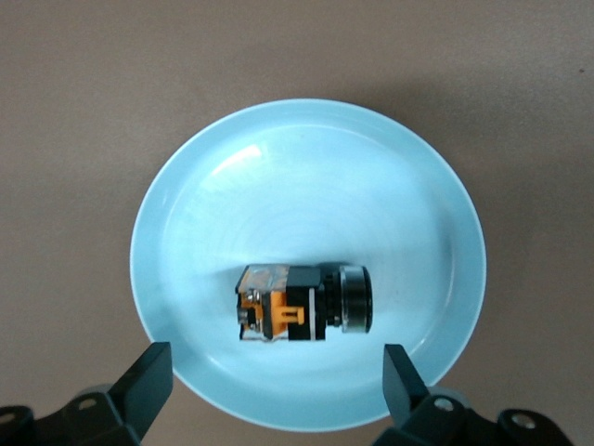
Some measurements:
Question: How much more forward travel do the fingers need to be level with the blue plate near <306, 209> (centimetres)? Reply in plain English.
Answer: 3.5 centimeters from the fingertips.

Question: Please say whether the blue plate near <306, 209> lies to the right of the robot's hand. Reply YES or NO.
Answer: YES

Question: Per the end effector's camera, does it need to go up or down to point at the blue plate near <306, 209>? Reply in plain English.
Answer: In the picture, up.

